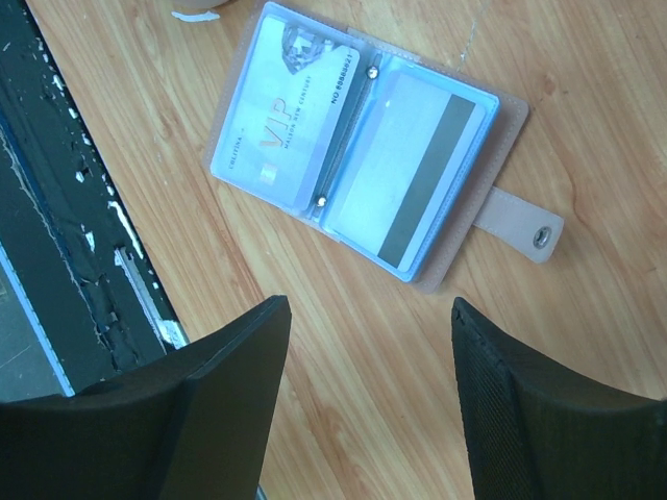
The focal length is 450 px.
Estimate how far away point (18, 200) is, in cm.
32.3
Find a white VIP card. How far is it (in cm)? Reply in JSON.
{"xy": [303, 59], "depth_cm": 22.4}
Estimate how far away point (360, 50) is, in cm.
22.0
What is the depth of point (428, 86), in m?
0.210
